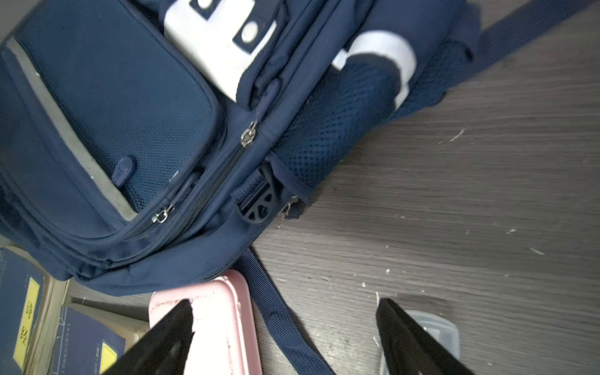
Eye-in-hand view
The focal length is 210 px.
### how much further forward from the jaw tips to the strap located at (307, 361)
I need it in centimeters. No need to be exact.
3 centimeters

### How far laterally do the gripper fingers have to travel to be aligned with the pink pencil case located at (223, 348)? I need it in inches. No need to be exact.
left 2 inches

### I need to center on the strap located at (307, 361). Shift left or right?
right

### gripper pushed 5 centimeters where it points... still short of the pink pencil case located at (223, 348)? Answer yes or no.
no

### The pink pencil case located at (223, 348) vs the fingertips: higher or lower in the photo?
lower

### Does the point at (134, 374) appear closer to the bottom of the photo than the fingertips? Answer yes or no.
yes

